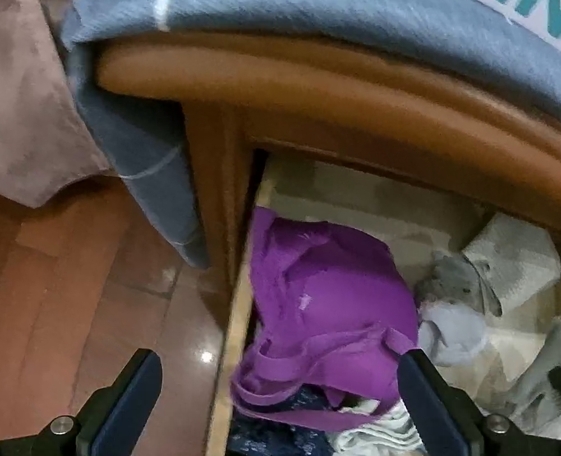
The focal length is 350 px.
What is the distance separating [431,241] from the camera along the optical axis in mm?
318

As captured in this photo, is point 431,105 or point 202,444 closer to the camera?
point 431,105

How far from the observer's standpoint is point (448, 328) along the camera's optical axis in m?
0.235

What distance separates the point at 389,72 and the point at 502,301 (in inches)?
10.91

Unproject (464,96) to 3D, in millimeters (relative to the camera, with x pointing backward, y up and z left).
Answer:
(-88, 40, -55)

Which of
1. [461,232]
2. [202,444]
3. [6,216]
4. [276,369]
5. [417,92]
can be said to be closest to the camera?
[417,92]

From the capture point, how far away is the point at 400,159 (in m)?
0.164

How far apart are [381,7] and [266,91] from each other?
0.133ft

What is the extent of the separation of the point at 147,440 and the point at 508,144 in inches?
22.03

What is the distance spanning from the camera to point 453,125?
93 mm

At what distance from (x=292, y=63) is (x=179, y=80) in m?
0.034

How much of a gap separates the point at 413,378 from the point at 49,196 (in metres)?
0.632

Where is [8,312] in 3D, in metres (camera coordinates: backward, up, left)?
(-0.472, -0.140, 0.497)

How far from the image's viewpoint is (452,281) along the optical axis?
284 mm

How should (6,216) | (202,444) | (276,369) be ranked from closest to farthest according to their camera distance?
(276,369), (202,444), (6,216)

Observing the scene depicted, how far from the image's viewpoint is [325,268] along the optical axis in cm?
20.2

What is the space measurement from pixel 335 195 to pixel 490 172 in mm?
222

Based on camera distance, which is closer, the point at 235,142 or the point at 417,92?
the point at 417,92

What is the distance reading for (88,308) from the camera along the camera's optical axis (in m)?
0.500

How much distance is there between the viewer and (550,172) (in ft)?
0.312

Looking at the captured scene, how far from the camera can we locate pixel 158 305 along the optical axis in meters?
0.519

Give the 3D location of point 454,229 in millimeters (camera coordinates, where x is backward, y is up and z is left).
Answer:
(-327, 1, -181)

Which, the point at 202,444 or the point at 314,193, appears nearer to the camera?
the point at 314,193
